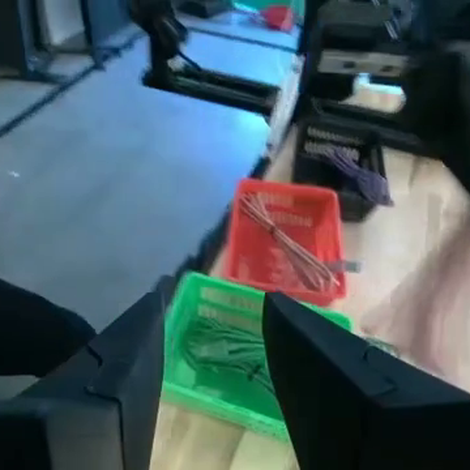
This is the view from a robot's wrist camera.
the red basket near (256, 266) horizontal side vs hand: Right.
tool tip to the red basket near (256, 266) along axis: 12.9 in.
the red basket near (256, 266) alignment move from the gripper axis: Right by 2.9 in and down by 5.5 in.
